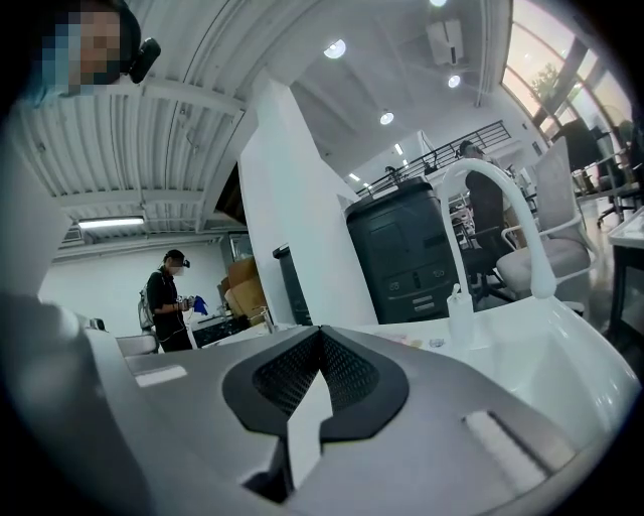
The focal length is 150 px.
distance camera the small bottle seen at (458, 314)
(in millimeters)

243

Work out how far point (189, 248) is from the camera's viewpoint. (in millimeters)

2879

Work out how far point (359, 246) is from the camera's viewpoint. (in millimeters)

820

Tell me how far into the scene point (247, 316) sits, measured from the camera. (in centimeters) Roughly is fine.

133

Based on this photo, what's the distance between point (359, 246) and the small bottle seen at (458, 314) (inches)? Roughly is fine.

24

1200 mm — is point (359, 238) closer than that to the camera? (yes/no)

Yes

